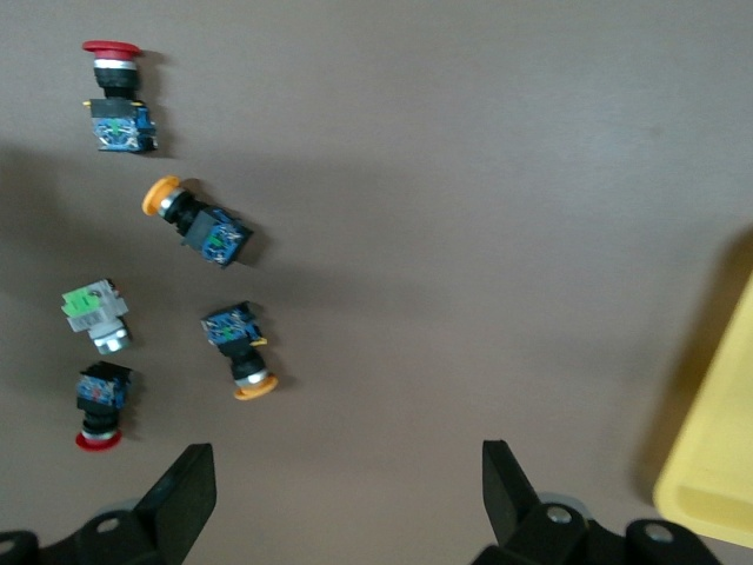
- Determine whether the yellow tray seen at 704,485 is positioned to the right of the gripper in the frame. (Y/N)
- Y.
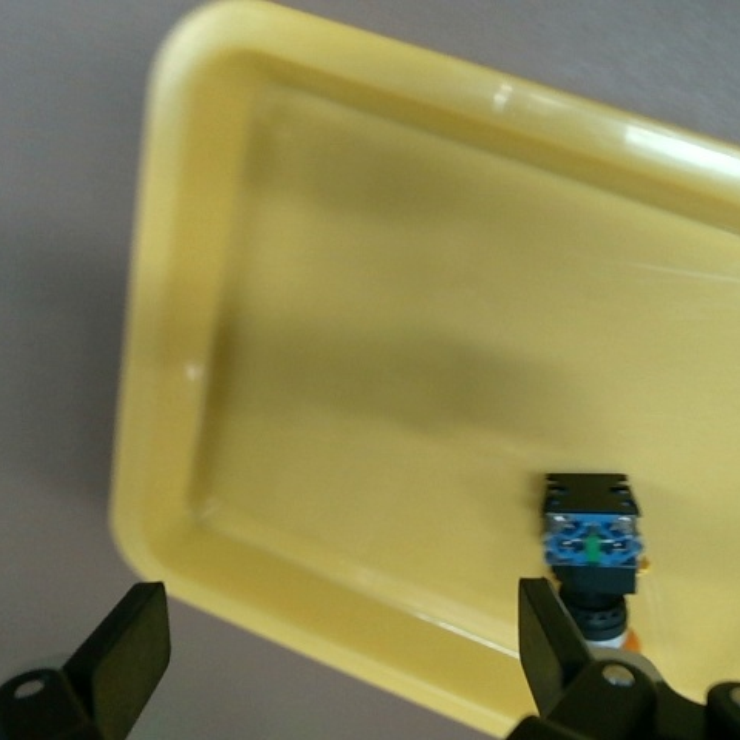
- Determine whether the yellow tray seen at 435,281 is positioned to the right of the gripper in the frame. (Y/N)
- Y.
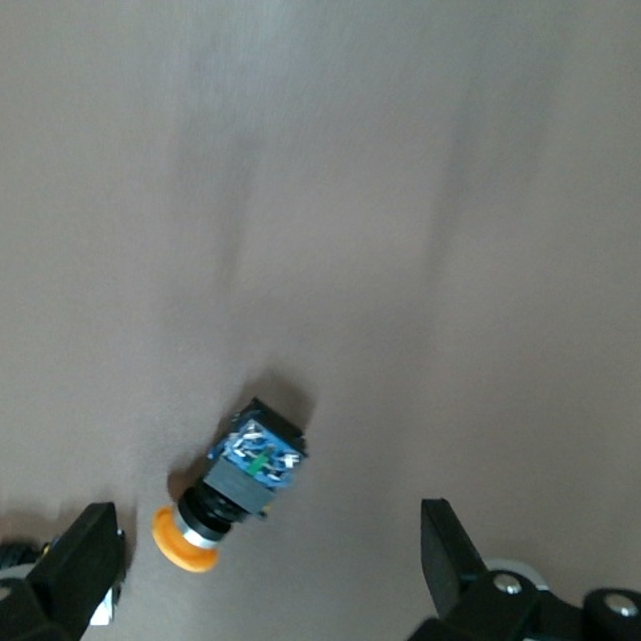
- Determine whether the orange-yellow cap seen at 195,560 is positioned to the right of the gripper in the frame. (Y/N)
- N.
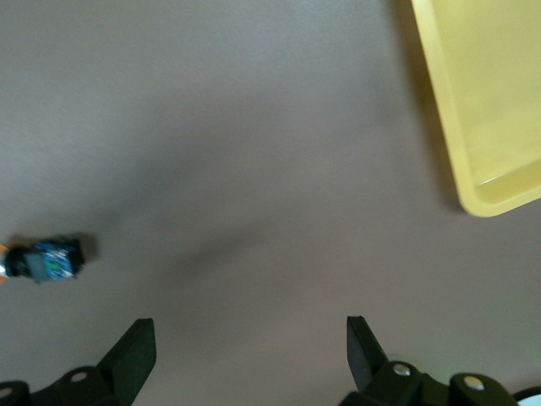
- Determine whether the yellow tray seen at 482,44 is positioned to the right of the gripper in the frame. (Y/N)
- Y.
